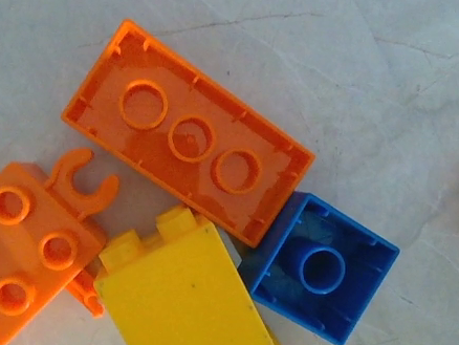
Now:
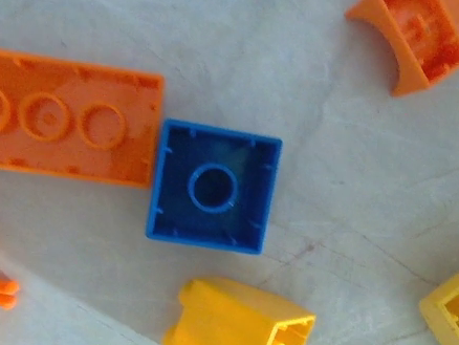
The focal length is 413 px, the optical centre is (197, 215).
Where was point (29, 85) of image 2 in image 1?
[193, 101]
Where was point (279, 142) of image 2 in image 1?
[397, 251]
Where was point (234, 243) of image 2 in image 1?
[322, 328]
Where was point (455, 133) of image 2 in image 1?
out of view
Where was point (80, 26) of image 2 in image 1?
[249, 65]
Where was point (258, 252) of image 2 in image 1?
[340, 344]
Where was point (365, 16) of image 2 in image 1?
out of view
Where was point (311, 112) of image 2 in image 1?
[411, 229]
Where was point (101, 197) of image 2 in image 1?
hidden
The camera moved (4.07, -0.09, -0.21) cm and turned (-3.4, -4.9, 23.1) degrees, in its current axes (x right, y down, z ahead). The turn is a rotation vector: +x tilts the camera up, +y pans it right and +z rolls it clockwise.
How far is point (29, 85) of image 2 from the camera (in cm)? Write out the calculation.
Same point in image 1: (193, 101)
Lens distortion: small
Corrected for the turn = (193, 101) rotated by (3.4, 4.9, -23.1) degrees = (178, 79)
Shift in x = 178 - 29 = 149 px
Pixels from centre = 178 - 197 = -19 px
Depth = (focal length * move right - pixels from centre * move ahead) / shift = (413 * 4.07 - (-19) * (-0.21)) / 149 = (1680.91 - 3.99) / 149 = 1676.92 / 149 = 11.3 cm
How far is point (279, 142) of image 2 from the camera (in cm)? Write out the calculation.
Same point in image 1: (397, 251)
Lens distortion: small
Corrected for the turn = (397, 251) rotated by (3.4, 4.9, -23.1) degrees = (435, 136)
Shift in x = 435 - 279 = 156 px
Pixels from centre = 435 - 197 = 238 px
Depth = (focal length * move right - pixels from centre * move ahead) / shift = (413 * 4.07 - 238 * (-0.21)) / 156 = (1680.91 - (-49.98)) / 156 = 1730.89 / 156 = 11.1 cm
